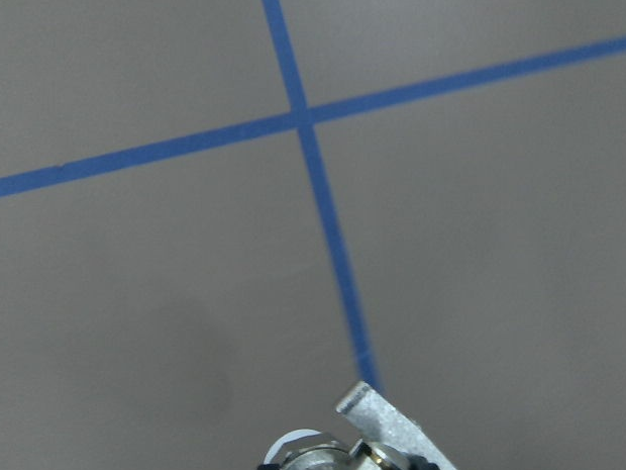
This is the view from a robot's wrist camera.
Estimate how far from the lens the PPR valve @ (337, 459) is. Measure in metres. Roughly is fine. Close to 0.16 meters.
How far back from the lens is the brown worktop @ (497, 254) in metres? Roughly is fine. Looks like 0.28 meters.
Tell me the distance between the camera and the surface at (46, 317). Measure in metres. Roughly is fine. Close to 0.24 meters.
Compute the depth of the surface at (288, 355) in camera coordinates. Measure in metres. Roughly is fine. I'd say 0.26 meters.
i need the depth for the surface at (504, 210)
Measure in metres. Roughly is fine. The camera is 0.28 meters from the surface at (504, 210).
What is the distance between the camera and the surface at (218, 220) in metres? Roughly is fine. Approximately 0.26 meters.
